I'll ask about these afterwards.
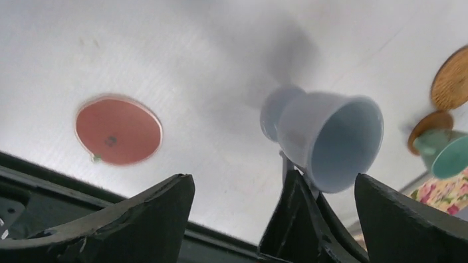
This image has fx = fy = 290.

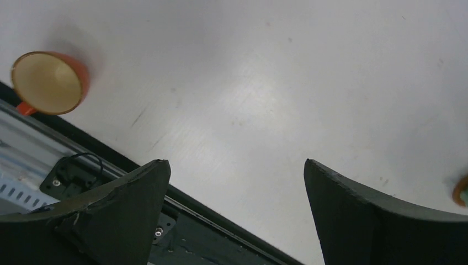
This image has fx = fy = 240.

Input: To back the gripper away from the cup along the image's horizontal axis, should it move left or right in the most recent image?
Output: right
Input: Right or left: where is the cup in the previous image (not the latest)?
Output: right
